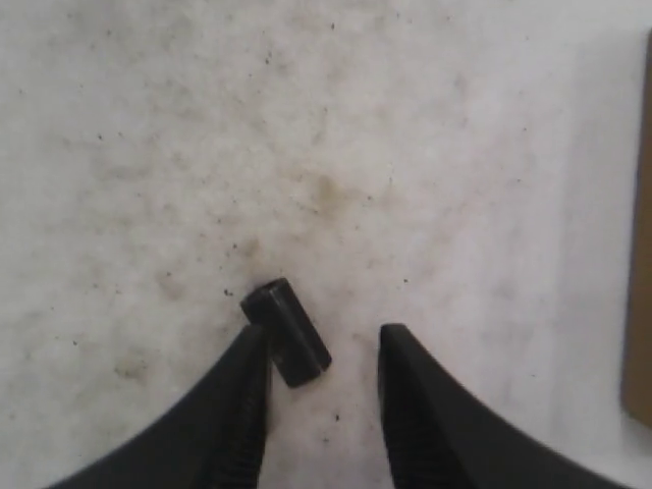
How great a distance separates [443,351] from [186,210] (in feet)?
0.345

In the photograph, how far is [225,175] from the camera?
0.562 feet

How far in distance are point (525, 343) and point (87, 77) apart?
0.180 metres

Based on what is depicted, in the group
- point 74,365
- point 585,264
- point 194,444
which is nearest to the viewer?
point 194,444

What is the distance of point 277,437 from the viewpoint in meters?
0.177

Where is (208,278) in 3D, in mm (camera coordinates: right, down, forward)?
(-41, 19, 172)

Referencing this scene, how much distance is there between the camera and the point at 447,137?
181 millimetres

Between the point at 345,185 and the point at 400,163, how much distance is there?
0.022 meters

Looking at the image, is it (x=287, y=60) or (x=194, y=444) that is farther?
(x=287, y=60)

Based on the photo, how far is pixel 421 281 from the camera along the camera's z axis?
181 mm

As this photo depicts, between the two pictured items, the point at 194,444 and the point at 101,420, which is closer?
the point at 194,444

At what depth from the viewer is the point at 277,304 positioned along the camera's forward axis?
0.162 m

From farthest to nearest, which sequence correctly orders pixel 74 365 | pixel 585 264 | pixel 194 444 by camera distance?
pixel 585 264
pixel 74 365
pixel 194 444

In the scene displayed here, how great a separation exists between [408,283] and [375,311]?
1.6cm

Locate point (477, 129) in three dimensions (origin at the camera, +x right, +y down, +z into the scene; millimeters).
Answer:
(54, -34, 182)

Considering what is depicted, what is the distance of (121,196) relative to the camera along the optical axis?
0.167m

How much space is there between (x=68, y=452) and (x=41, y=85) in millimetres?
122

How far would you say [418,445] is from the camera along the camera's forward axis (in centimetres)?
8.4

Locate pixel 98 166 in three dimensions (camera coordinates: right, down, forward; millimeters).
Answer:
(-76, -18, 166)

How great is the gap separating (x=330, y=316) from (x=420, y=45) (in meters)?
0.102

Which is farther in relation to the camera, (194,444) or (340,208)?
(340,208)

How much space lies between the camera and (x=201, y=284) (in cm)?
17.2

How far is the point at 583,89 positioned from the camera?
0.611 feet
